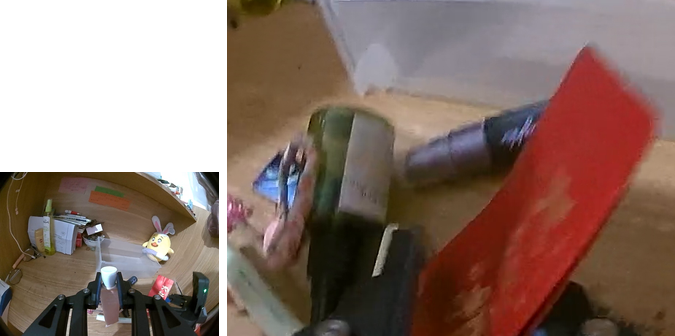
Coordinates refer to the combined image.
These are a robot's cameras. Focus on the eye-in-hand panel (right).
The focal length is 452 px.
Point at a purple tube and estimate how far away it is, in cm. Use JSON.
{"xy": [468, 147], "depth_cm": 20.5}
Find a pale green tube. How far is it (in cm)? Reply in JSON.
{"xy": [249, 285], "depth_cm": 17.7}
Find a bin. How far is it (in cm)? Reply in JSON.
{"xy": [584, 15], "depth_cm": 17.7}
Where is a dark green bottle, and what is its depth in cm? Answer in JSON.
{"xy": [351, 176], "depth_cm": 18.0}
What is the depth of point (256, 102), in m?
0.305
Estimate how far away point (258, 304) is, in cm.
17.0
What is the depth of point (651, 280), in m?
0.161
